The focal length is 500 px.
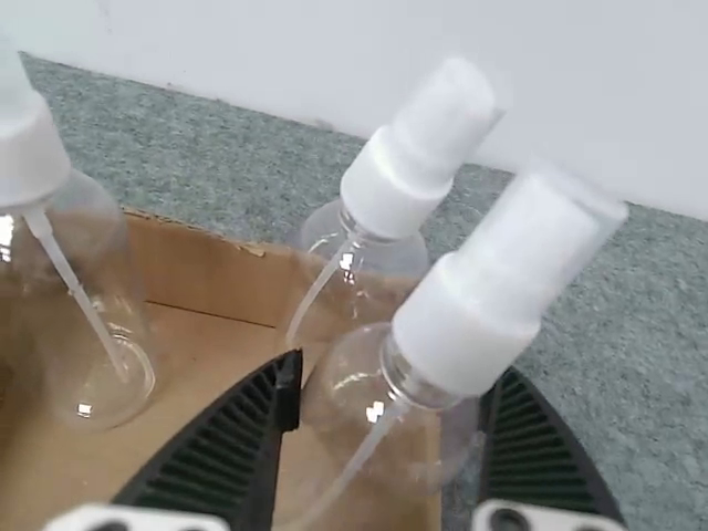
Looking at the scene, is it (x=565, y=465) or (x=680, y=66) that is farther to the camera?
(x=680, y=66)

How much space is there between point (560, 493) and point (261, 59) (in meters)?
0.374

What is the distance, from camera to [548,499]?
0.275 ft

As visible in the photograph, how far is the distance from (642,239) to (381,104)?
0.231 m

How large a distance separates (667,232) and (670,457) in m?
0.190

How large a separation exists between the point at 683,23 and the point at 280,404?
14.16 inches

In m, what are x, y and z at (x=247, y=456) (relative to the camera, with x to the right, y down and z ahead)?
(-0.022, 0.037, 0.096)

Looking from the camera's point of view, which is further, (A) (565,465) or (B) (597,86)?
(B) (597,86)

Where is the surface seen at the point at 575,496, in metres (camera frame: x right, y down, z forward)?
(0.036, 0.039, 0.085)

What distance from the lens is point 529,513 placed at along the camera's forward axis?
75mm

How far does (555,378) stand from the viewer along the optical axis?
301 millimetres

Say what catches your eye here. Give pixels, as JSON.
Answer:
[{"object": "held bottle", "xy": [377, 408]}]

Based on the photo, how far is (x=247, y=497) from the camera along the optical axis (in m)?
0.089

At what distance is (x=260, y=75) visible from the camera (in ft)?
1.280

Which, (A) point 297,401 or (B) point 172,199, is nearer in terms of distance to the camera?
(A) point 297,401

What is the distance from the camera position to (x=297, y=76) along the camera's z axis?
0.389m

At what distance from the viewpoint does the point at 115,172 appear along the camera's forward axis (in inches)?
12.89

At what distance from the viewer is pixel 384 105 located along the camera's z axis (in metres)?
0.402
